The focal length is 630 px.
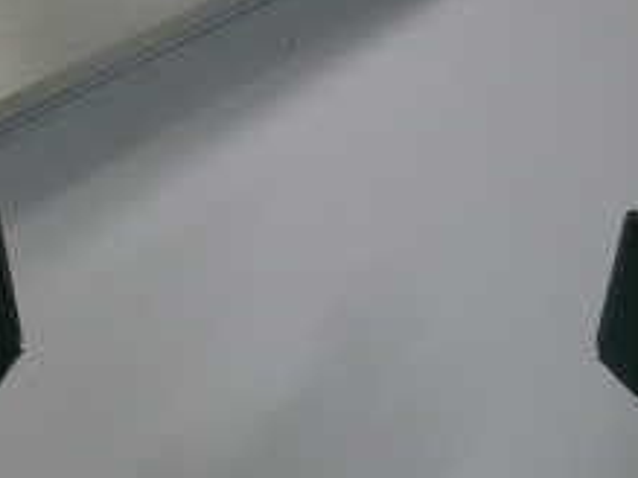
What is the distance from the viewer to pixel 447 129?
0.249 meters

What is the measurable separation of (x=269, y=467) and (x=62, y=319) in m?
0.074

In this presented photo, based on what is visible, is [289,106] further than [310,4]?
No

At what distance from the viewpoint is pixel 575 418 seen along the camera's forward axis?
17.8 cm

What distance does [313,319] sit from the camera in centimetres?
18.9

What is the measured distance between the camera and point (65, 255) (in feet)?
0.635

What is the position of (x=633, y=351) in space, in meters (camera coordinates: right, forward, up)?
(0.044, 0.092, -0.016)

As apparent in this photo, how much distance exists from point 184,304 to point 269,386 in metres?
0.036

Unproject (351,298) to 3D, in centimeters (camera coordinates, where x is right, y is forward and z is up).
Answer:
(0.9, 19.5, -1.8)

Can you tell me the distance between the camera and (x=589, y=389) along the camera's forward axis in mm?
185

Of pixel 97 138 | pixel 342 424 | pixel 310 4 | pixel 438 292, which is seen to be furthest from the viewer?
pixel 310 4

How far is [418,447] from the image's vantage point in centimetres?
16.7

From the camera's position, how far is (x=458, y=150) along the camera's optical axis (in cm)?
24.3

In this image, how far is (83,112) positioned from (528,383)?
0.181m

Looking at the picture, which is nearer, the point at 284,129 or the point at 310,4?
the point at 284,129

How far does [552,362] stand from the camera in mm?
189

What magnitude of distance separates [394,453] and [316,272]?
0.060 meters

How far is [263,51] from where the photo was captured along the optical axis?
0.885 ft

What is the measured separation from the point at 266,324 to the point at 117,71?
0.422 feet

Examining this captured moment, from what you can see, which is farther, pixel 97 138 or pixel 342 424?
pixel 97 138

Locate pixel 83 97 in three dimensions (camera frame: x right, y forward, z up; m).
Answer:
(-0.092, 0.240, 0.055)

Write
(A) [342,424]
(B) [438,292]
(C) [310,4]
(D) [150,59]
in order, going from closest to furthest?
1. (A) [342,424]
2. (B) [438,292]
3. (D) [150,59]
4. (C) [310,4]

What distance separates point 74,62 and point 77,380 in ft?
0.410
